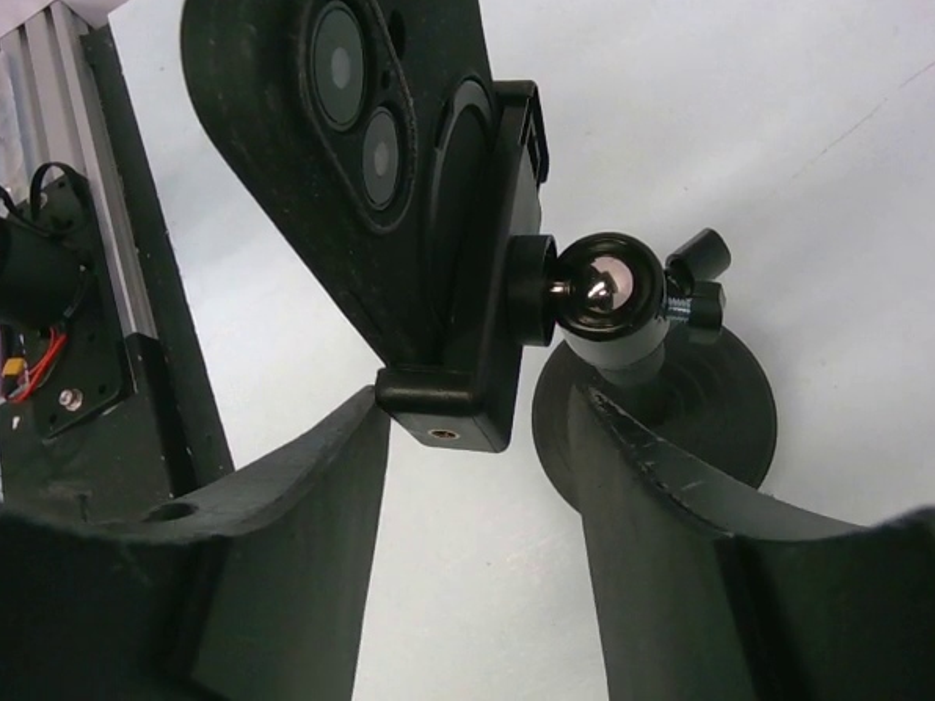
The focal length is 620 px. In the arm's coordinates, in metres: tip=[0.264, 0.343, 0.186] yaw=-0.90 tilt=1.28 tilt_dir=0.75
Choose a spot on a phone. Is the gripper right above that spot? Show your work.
Phone: pixel (338, 61)
Spot straight below the gripper: (477, 399)
Gap right in the picture ≈ 0.005 m (measured parallel to the ground, though from here the point appears left of the landing spot)
Gap up in the picture ≈ 0.024 m
Picture right, in the arm's axes = (cos(yaw), sin(yaw)) = (cos(-0.90), sin(-0.90)) = (0.622, -0.783)
Picture up, in the arm's axes = (-sin(yaw), cos(yaw)) = (0.783, 0.622)
Move = gap right × picture right + gap up × picture up = 0.005 × (0.622, -0.783) + 0.024 × (0.783, 0.622) = (0.022, 0.011) m
Target = tip + move = (0.264, 0.343) + (0.022, 0.011) = (0.286, 0.354) m
Distance to move = √(0.022² + 0.011²) = 0.025 m
Lined up (within 0.02 m)? 0.025 ≥ 0.02, so no
